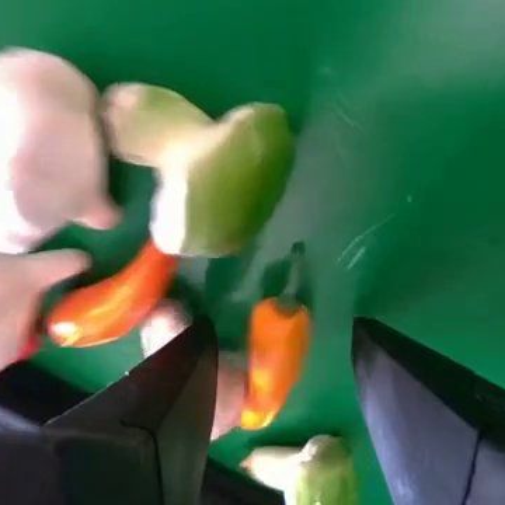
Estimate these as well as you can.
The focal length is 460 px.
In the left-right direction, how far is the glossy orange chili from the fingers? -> left 1.6 inches
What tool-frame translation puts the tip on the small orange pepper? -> left 0.1 inches, down 0.1 inches and back 0.2 inches
